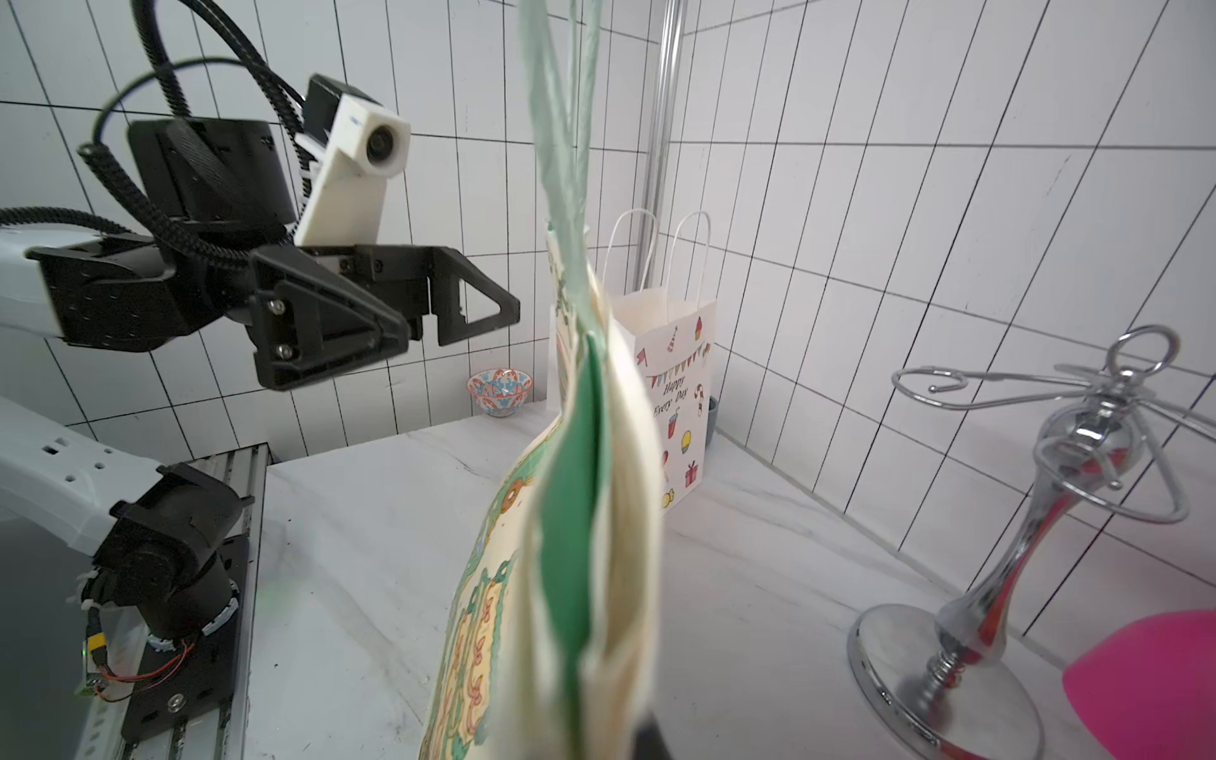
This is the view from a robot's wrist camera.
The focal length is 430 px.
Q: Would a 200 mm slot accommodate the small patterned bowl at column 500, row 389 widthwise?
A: yep
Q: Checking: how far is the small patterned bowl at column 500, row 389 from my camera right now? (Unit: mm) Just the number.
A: 791
